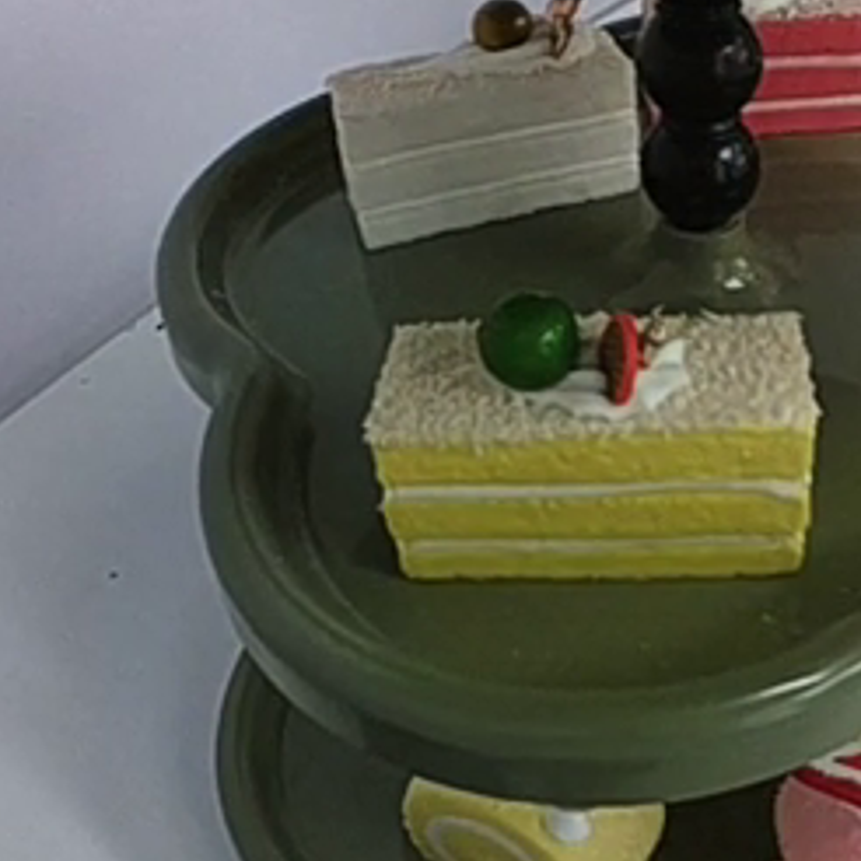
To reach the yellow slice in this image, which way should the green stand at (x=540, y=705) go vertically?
Up
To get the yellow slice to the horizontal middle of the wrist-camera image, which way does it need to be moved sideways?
Left
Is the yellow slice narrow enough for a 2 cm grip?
No
